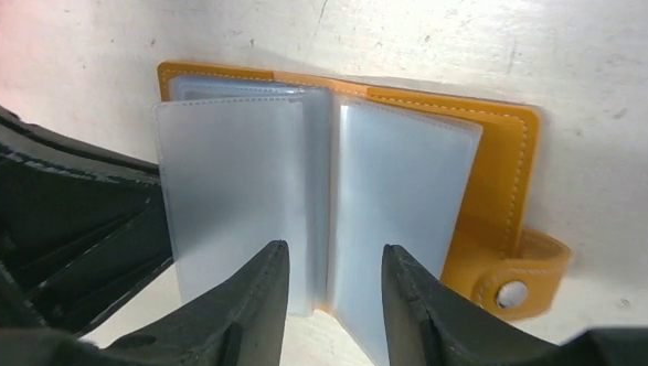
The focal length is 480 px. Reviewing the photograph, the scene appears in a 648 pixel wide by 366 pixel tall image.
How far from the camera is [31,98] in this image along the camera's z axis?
27.7 centimetres

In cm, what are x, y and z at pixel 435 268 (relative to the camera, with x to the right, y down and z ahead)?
(3.5, 2.7, 14.7)

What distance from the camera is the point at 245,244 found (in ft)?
0.547

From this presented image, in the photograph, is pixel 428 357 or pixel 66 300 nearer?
pixel 428 357

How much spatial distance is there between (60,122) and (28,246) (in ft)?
0.462

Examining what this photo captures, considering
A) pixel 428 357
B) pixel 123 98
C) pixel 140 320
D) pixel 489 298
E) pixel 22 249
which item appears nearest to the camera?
pixel 428 357

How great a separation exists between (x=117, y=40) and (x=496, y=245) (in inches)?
7.53

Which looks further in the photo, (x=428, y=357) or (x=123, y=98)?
(x=123, y=98)

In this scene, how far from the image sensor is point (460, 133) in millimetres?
138

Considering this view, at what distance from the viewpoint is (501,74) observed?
152 millimetres

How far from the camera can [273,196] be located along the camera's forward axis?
15.8 centimetres

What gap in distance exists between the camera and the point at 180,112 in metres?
0.160

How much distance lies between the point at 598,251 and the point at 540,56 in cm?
6.7

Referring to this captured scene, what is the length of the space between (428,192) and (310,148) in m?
0.040

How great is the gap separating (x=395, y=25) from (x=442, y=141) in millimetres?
49

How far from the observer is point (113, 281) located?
0.570 ft

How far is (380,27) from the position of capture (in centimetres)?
16.6

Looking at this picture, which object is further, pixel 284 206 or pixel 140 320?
pixel 140 320

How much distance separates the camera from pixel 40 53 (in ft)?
0.851

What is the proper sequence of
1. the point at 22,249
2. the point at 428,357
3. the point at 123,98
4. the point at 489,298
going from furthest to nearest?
the point at 123,98 → the point at 22,249 → the point at 489,298 → the point at 428,357

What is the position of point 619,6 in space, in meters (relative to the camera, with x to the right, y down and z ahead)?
(0.083, -0.050, 0.131)

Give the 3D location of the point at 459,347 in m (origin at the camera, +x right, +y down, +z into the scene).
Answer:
(0.019, 0.023, 0.066)

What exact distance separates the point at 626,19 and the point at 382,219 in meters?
0.090
